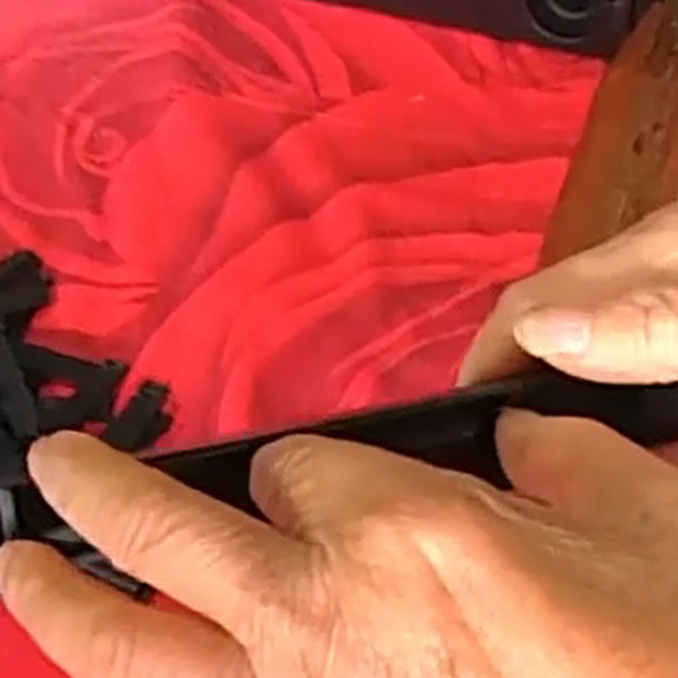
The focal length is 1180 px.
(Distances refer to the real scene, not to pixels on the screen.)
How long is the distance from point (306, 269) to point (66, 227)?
0.347ft

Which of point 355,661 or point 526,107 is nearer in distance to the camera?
point 355,661

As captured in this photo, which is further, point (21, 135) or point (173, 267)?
point (21, 135)

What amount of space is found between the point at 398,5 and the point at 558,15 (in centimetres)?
7.9

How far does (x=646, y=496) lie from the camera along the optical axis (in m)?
0.229

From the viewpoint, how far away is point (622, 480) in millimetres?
234

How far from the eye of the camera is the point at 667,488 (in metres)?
0.230

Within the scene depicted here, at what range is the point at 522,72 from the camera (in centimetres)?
51.5

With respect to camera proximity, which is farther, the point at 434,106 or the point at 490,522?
the point at 434,106

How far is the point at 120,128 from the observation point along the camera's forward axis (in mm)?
518

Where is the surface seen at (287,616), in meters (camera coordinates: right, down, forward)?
(-0.009, 0.050, 0.214)

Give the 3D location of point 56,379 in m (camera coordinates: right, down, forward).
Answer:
(-0.100, 0.015, 0.430)

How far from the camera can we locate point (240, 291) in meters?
0.448

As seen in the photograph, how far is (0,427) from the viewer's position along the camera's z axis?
1.342ft

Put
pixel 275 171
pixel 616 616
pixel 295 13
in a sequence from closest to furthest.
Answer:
1. pixel 616 616
2. pixel 275 171
3. pixel 295 13

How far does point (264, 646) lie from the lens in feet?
0.704

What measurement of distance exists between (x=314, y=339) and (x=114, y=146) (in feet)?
0.480

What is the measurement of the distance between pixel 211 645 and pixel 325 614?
0.026 m

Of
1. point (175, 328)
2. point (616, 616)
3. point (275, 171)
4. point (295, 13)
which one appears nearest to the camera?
point (616, 616)

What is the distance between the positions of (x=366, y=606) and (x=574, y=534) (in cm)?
4.1

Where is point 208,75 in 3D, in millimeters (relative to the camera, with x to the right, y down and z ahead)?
(-57, -117, 533)

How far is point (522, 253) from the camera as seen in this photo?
0.443m

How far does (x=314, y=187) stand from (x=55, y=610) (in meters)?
0.277
